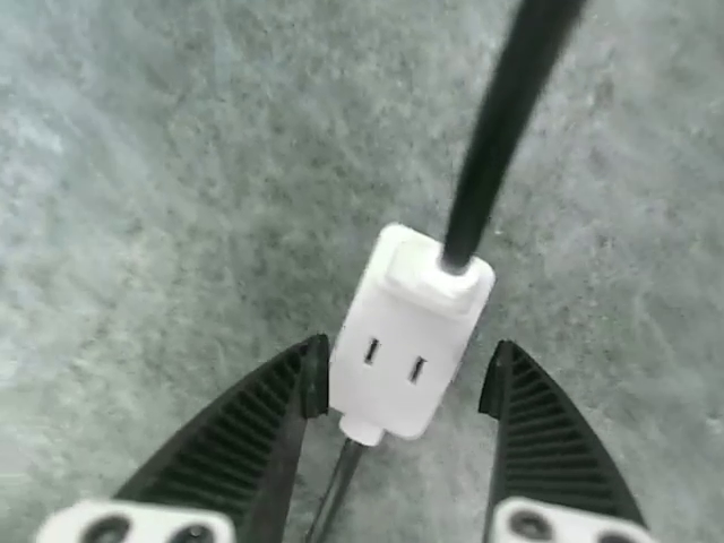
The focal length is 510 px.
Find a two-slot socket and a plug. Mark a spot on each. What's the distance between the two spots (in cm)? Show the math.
Two-slot socket: at (415, 372), depth ≈ 12.2 cm
Plug: at (408, 327), depth ≈ 12.0 cm
Difference in the image plane ≈ 1.1 cm
Depth difference = 12.2 - 12.0 = 0.2 cm
Total distance = √(difference in the image plane² + depth difference²) = √(1.1² + 0.2²) = 1.1 cm
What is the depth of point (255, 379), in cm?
10.8
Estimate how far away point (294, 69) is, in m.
0.137
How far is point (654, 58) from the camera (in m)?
0.130
